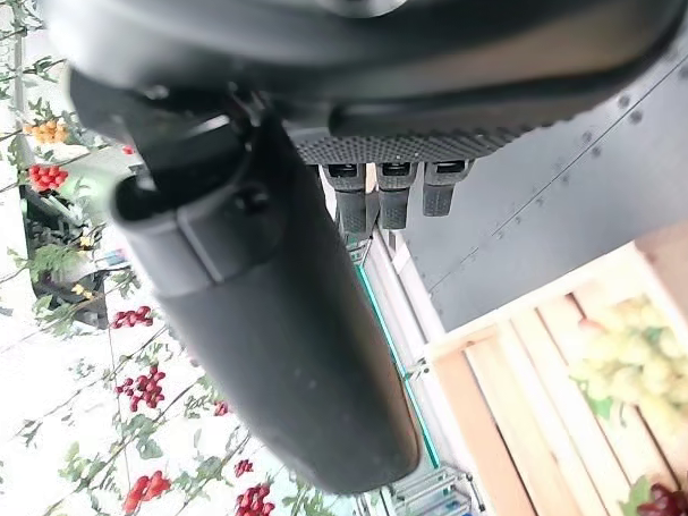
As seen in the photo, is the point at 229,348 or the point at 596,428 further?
the point at 596,428

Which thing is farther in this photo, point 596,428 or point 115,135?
point 596,428

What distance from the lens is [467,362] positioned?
55.3cm

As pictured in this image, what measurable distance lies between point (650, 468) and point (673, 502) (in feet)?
0.134

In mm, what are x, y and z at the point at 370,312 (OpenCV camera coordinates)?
(6, 12, 78)

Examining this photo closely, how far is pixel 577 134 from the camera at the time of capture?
0.339m

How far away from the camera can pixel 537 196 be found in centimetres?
40.8

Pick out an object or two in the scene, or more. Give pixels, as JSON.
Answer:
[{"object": "green grapes", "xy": [634, 372]}]

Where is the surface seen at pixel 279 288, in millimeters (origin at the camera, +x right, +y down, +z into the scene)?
(-11, 5, 58)

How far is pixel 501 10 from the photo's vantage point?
4.0cm

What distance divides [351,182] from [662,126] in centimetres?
28.7

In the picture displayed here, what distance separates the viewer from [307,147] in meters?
0.078

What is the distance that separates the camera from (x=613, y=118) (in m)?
0.302

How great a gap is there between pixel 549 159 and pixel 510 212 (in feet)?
0.309

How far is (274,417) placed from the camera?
70 mm

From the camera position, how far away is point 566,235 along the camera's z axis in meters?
0.386

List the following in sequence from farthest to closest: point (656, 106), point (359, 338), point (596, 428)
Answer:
point (596, 428), point (656, 106), point (359, 338)

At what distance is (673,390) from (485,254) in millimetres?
295
